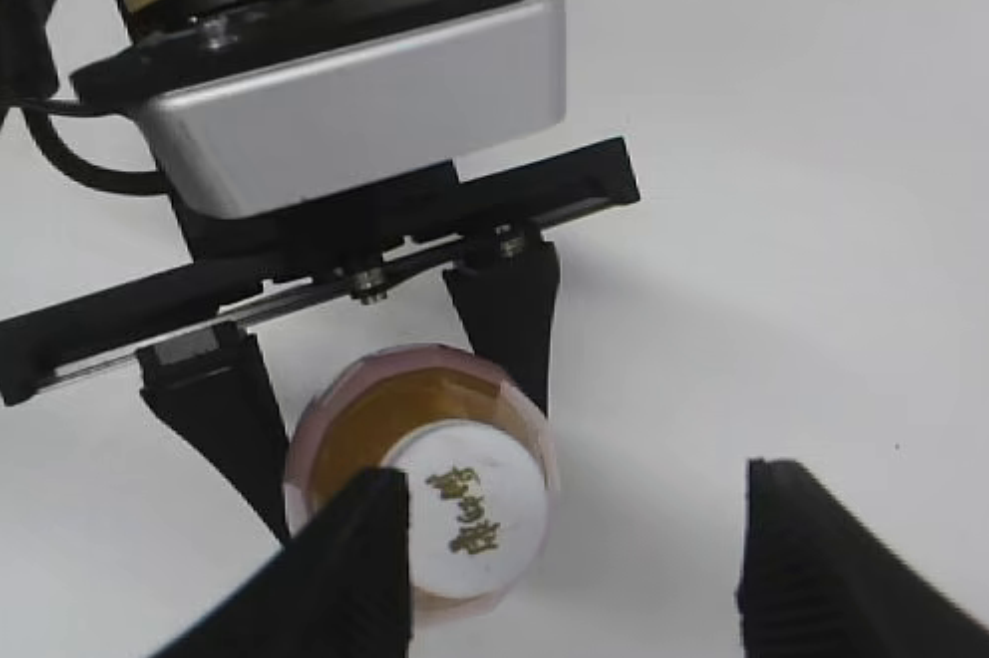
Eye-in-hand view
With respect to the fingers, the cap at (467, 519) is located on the left.
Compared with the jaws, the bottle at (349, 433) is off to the left.
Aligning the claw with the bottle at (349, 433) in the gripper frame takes 4.6cm left and 2.9cm down.
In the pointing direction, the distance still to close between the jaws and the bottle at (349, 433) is 7.4cm.
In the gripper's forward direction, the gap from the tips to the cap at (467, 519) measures 3.3cm.
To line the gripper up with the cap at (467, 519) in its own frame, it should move 1.8cm left and 2.1cm down.
